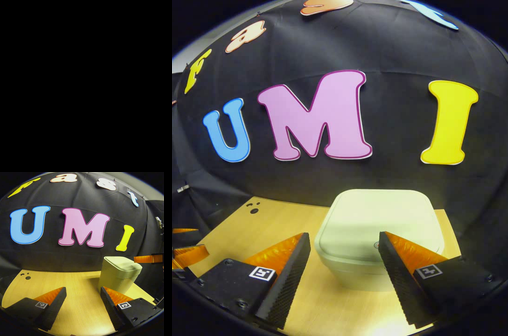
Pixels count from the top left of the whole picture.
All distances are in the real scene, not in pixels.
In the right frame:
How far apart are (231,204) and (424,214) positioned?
3.531 ft

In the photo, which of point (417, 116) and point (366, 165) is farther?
point (366, 165)

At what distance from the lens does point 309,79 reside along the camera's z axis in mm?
341

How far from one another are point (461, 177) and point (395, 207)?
36.2 centimetres

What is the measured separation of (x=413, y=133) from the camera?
1.228 feet

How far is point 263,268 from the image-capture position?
2.49 inches

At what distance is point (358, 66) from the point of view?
300 millimetres

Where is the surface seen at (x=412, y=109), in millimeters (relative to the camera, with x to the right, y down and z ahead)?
(189, -175, 335)

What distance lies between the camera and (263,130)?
1.531 feet

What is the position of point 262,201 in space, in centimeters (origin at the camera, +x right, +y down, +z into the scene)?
(-47.8, 22.5, 81.6)

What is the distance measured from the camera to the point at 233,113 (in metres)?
0.437

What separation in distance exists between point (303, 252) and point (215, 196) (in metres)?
1.024

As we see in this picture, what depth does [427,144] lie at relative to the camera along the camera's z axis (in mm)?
380

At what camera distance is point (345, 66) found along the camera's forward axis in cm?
30.6

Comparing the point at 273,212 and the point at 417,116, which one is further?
the point at 273,212

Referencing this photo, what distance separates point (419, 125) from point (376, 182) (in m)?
0.260

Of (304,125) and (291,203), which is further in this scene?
(291,203)
